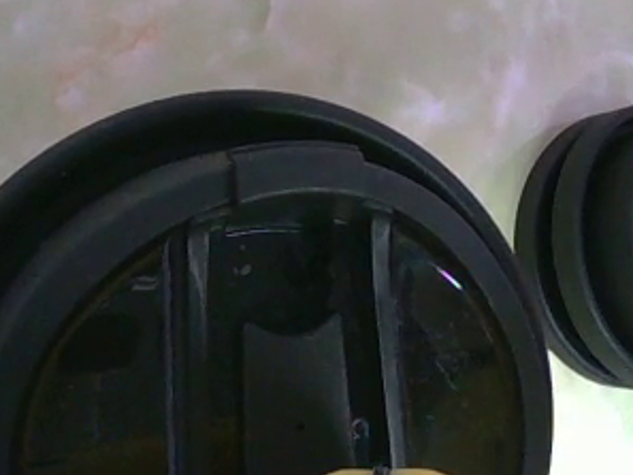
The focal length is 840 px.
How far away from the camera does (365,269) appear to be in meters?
0.10

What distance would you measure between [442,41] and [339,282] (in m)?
0.16

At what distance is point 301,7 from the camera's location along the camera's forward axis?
23.2 cm

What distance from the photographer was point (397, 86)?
0.24 meters

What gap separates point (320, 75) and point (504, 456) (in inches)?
5.52

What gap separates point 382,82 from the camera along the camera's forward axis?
0.24m

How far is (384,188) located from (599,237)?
0.465 ft

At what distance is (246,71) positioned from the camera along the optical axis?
0.741ft

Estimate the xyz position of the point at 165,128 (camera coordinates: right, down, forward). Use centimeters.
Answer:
(-1.9, -1.4, 10.7)

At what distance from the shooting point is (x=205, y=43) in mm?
222

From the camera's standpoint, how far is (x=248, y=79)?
22.6 cm

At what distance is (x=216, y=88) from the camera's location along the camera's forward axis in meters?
0.22

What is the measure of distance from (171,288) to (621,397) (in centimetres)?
20.8

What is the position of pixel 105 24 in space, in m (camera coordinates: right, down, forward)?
(-0.053, -0.054, 0.213)

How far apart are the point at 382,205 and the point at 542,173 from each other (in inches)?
6.14

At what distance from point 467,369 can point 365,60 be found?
142mm

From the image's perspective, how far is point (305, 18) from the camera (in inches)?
9.14

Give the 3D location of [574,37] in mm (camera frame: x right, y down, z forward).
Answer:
(84, -65, 264)
